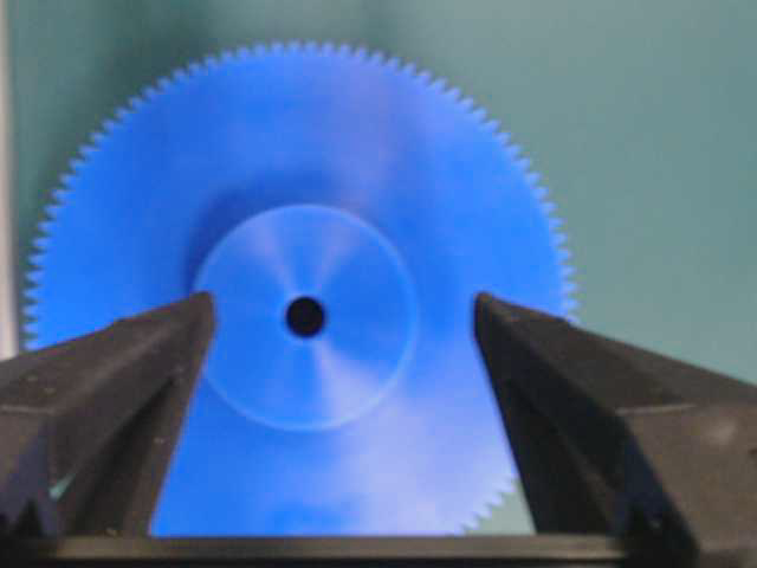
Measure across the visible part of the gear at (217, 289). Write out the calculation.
Actual size ≈ 14.9 cm
Endpoints: (27, 291), (569, 288)
Size in pixels = √((569 - 27)² + (291 - 288)²) = 542 px
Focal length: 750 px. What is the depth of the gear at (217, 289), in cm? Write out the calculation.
Depth = focal length · actual size / size in pixels = 750 · 14.9 / 542 = 20.6 cm
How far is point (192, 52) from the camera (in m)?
0.216
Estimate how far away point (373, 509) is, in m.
0.209
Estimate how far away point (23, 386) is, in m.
0.094
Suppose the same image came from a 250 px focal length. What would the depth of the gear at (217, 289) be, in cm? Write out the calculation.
Depth = focal length · actual size / size in pixels = 250 · 14.9 / 542 = 6.9 cm
